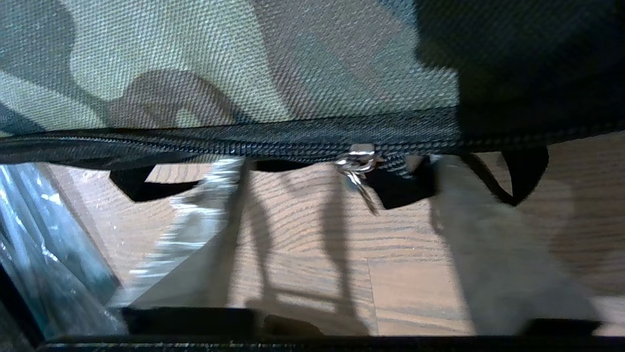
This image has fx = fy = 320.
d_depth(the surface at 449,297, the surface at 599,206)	2.8 inches
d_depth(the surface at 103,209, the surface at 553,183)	9.2 inches
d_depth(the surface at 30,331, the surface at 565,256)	11.0 inches
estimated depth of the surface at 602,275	8.4 inches
